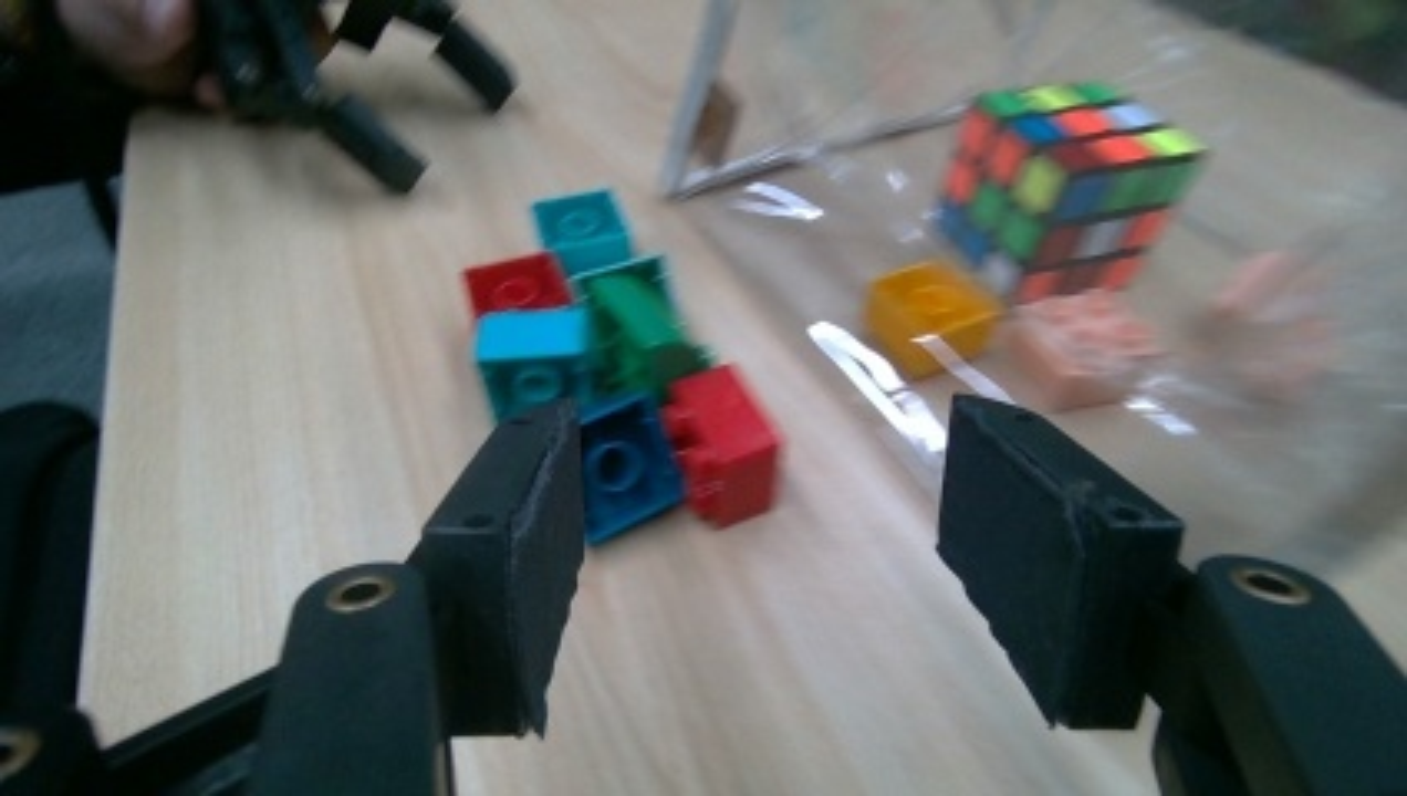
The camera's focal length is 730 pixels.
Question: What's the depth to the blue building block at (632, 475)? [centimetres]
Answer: 19.7 centimetres.

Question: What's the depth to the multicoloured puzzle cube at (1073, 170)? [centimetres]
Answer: 22.4 centimetres.

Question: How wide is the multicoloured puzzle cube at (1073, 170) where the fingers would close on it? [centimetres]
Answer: 7.8 centimetres.

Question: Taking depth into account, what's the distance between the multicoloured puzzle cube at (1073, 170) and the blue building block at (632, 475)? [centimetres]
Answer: 16.5 centimetres.

